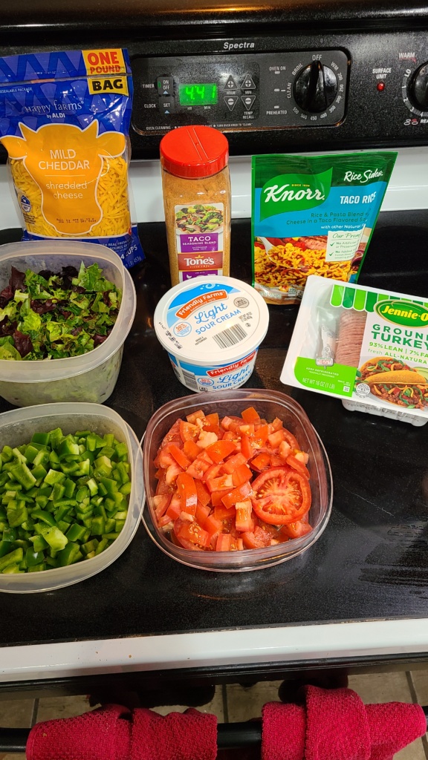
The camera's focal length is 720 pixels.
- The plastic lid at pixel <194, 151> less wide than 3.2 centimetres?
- No.
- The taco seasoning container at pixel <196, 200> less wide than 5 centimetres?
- No.
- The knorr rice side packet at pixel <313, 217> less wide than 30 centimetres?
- Yes.
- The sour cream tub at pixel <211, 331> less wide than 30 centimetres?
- Yes.
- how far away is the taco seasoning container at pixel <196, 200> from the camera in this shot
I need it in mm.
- That's 773 millimetres.
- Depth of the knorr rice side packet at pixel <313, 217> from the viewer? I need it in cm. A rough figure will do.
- Close to 82 centimetres.
